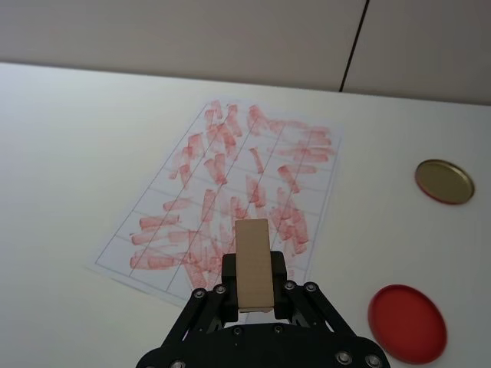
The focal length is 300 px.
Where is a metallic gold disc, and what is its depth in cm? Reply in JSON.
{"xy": [440, 179], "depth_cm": 35.1}
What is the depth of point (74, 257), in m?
0.288
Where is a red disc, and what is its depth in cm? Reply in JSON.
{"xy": [406, 322], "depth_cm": 25.6}
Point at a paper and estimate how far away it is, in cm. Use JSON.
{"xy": [246, 161], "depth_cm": 36.6}
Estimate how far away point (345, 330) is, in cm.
12.4
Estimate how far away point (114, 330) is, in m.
0.251
